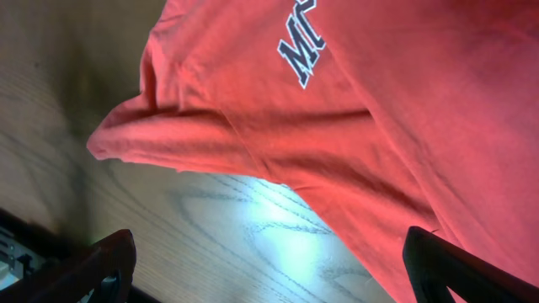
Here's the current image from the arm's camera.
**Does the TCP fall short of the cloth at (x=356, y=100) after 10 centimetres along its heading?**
yes

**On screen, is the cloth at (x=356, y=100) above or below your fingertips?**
above

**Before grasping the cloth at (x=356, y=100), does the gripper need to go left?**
no

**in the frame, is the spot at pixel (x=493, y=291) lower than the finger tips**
yes

